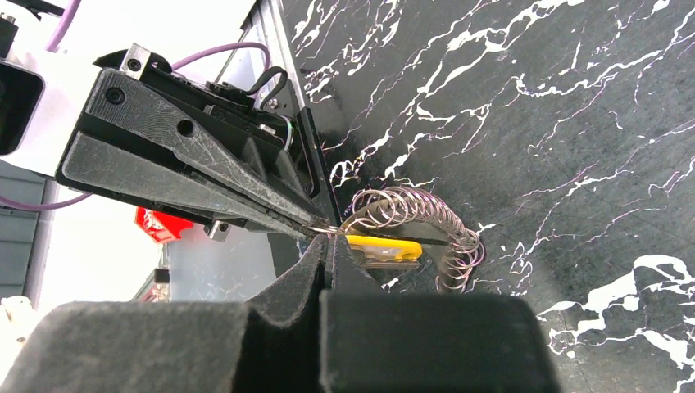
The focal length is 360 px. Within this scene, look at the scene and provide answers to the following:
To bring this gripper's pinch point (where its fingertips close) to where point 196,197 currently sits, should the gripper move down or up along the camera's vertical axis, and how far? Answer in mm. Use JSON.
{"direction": "up", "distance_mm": 19}

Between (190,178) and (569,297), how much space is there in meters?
0.220

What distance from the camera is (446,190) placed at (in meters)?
0.282

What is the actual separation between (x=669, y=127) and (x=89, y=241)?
66.92 inches

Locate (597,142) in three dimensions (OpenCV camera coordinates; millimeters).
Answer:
(149, -34, 211)

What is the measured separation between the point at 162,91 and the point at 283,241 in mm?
270

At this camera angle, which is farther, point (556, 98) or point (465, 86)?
point (465, 86)

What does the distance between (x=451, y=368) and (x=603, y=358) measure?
22.1 centimetres

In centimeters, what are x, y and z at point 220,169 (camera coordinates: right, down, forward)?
(-5.9, -1.4, 16.5)

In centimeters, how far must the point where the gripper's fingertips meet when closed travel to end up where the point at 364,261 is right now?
3.2

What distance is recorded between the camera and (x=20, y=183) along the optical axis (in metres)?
1.849

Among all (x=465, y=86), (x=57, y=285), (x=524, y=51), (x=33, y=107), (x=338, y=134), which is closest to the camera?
(x=33, y=107)

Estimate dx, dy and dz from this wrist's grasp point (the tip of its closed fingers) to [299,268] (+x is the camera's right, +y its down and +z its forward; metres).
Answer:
(-0.006, 0.002, -0.046)

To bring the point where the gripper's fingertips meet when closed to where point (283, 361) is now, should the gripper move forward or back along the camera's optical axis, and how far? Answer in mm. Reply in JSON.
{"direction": "back", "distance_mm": 97}

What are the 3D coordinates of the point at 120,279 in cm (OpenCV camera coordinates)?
(-66.9, 23.3, 103.3)

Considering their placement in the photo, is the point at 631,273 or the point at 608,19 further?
the point at 608,19

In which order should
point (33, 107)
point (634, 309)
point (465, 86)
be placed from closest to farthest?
point (33, 107) → point (634, 309) → point (465, 86)

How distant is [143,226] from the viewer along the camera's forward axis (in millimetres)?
699

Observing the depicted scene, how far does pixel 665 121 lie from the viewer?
0.621ft

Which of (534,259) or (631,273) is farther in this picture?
(534,259)

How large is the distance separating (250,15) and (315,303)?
69.7cm

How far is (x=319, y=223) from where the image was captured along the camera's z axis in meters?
0.163

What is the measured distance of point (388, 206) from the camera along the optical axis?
0.590 ft

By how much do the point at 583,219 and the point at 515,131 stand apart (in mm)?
75

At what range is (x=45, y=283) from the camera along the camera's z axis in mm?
1673

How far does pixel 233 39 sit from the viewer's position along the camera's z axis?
0.676m

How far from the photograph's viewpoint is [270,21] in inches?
22.74
